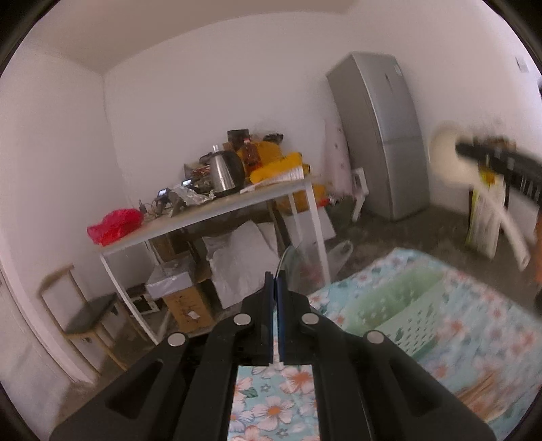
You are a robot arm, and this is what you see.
Determine the distance from the floral cloth near 271,407 to point 218,159. Report lengths in metres.

~0.94 metres

distance from camera to the floral cloth near 271,407? Report lengths in metres.

~0.23 metres

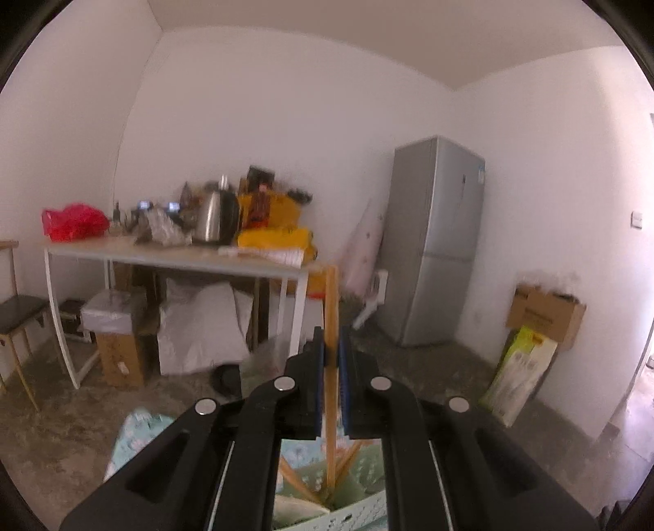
Determine the distance from the white table near 172,255 to point 507,345. Report lengths in metres.

~1.70 metres

distance from camera to the grey fridge near 433,241? Report lengths in metres.

~1.66 metres

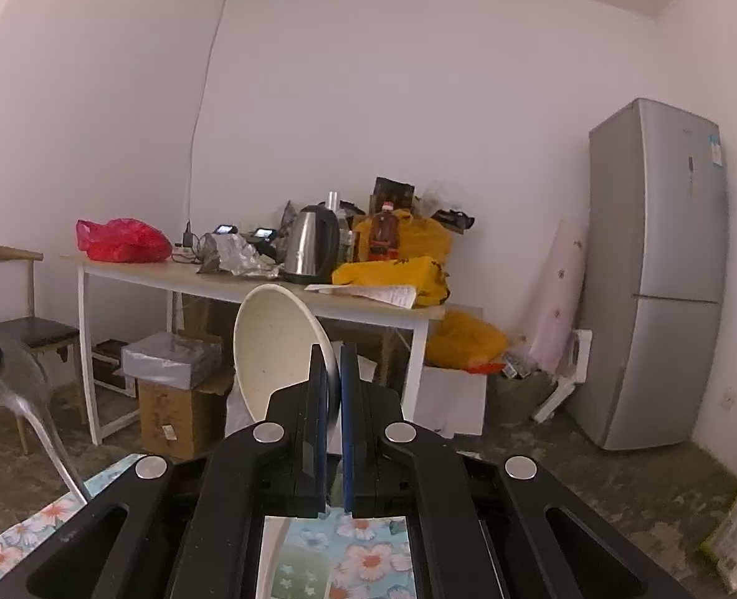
Determine the distance from the red bag near 121,241 to the grey fridge near 653,272. Report lengths in metres.

~2.01 metres

distance from camera to point 534,271? Report lengths in metres.

~1.98 metres

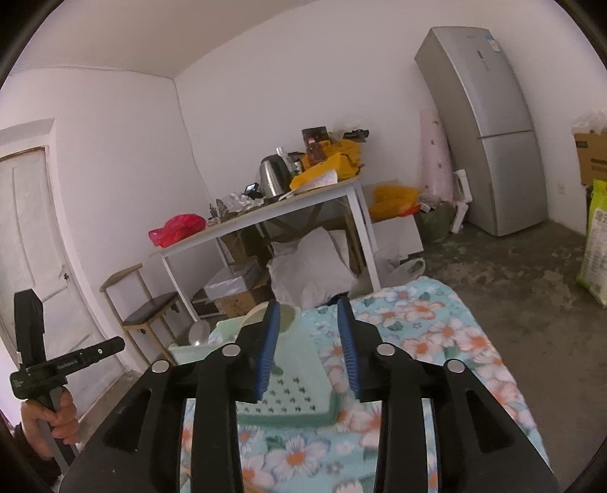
Determine the distance from the basket near 300,372 to point 327,404. Report lengths in metres.

~0.06 metres

distance from camera to point 295,69? Report lengths in metres.

~1.72 metres

